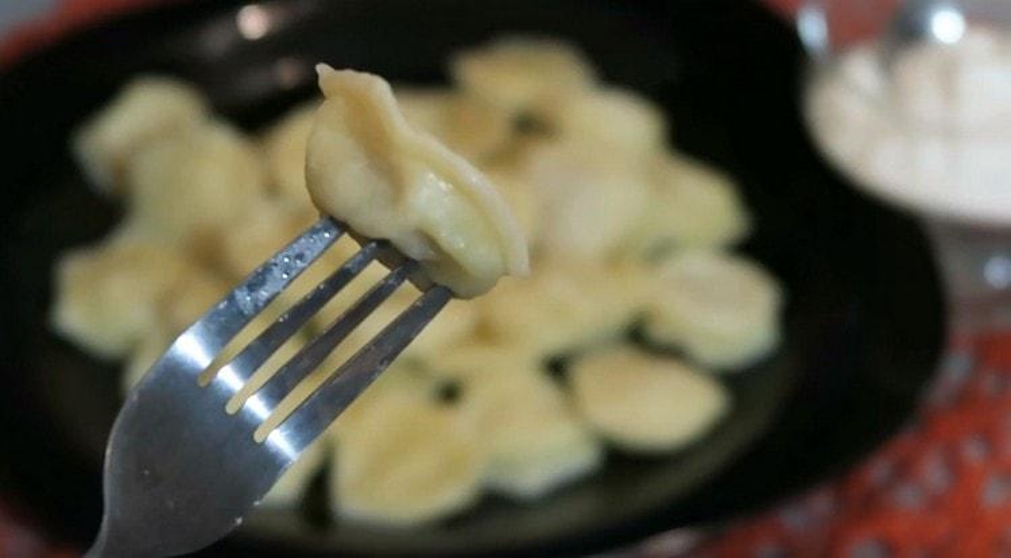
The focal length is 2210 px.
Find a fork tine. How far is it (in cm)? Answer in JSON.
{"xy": [356, 375], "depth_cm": 33.1}
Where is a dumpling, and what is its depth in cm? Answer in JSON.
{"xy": [409, 186], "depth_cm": 33.1}
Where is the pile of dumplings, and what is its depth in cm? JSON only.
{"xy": [483, 345], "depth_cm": 50.2}
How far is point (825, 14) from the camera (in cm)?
60.9
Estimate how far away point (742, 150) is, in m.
0.57
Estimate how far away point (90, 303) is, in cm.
50.5
